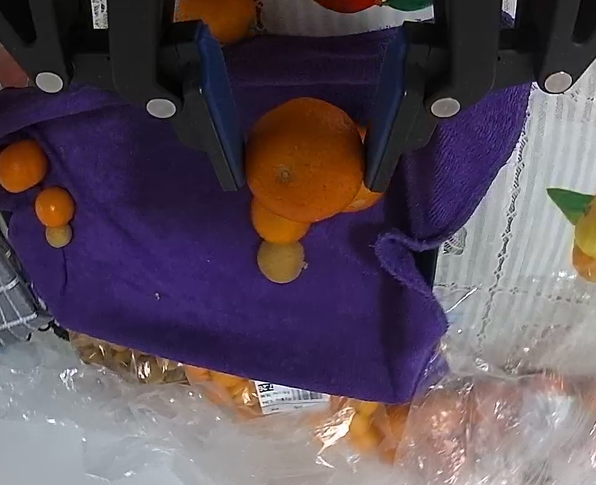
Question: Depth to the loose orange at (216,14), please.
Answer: 14.0 centimeters

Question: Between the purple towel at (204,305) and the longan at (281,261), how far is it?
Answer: 10.6 centimeters

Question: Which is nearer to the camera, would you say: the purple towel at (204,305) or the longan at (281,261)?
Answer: the longan

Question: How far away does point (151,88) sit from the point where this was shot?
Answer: 7.1 centimeters

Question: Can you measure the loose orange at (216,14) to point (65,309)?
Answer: 30.3 centimeters

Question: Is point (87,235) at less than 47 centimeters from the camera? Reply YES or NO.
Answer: YES

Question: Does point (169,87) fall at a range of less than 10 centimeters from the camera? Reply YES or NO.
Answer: YES

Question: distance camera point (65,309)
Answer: 31.7 centimeters

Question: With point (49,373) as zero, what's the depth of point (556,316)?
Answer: -9.6 centimeters

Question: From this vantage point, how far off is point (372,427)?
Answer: 27.2 centimeters

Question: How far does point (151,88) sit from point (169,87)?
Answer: 0.4 centimeters

